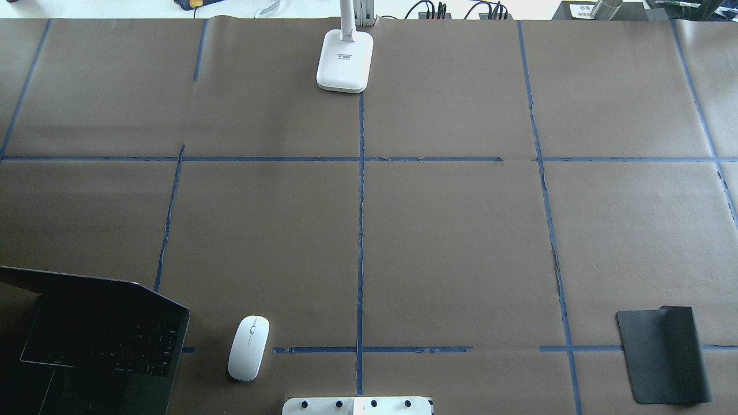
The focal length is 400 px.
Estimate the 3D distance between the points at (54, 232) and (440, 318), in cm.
80.2
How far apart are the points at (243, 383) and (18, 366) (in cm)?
40.9
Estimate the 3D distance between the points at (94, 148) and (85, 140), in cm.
3.3
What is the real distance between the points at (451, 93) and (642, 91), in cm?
46.5
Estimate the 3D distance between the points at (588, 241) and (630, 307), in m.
0.146
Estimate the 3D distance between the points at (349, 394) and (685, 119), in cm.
96.8
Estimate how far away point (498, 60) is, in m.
1.000
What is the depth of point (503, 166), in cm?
89.6
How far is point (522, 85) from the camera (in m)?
0.973
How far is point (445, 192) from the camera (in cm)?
87.3
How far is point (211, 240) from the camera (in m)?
0.828
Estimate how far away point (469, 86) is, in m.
0.973
